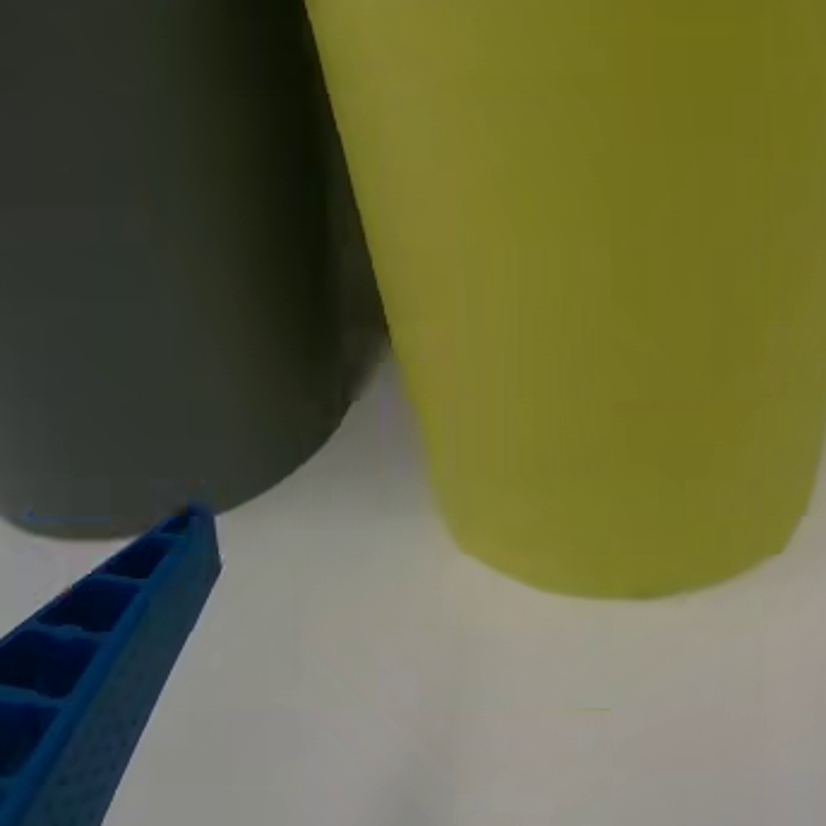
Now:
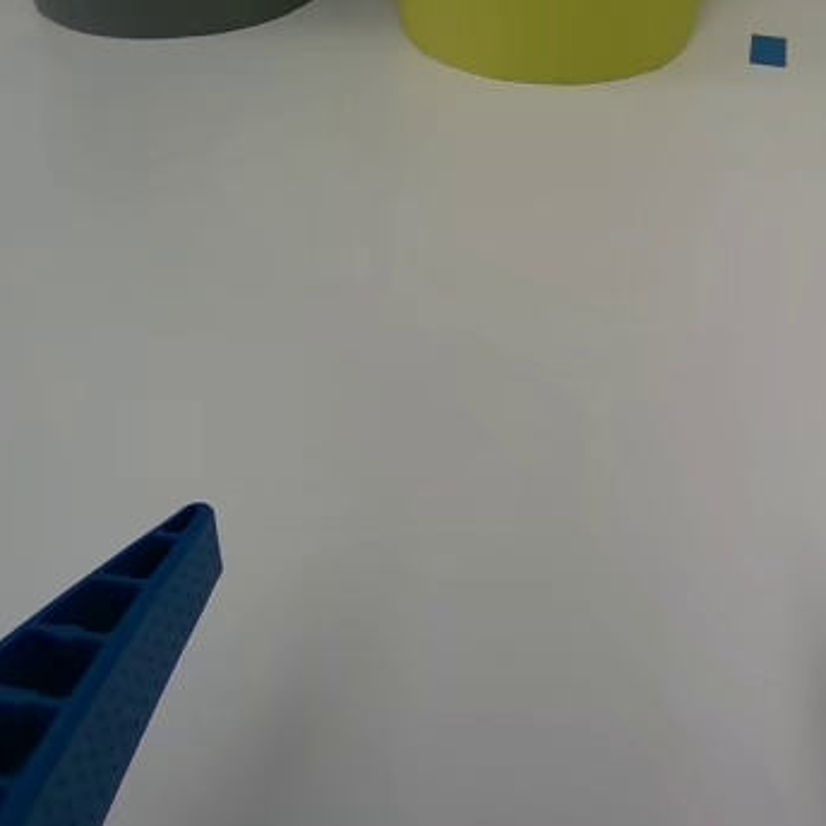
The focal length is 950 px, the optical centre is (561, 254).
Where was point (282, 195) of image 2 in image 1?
out of view
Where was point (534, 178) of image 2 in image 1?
out of view
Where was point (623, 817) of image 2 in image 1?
out of view
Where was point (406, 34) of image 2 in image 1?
[438, 504]
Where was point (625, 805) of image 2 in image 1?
out of view
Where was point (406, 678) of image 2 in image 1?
out of view
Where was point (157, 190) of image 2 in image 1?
out of view
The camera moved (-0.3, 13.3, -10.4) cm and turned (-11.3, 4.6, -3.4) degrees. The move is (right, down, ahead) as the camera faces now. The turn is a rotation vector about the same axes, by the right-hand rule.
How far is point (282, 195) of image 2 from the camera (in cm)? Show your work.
Match in image 1: out of view, so can't triangulate
Estimated depth: about 36.0 cm
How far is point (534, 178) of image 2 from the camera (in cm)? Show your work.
Match in image 1: out of view, so can't triangulate
Estimated depth: about 37.8 cm
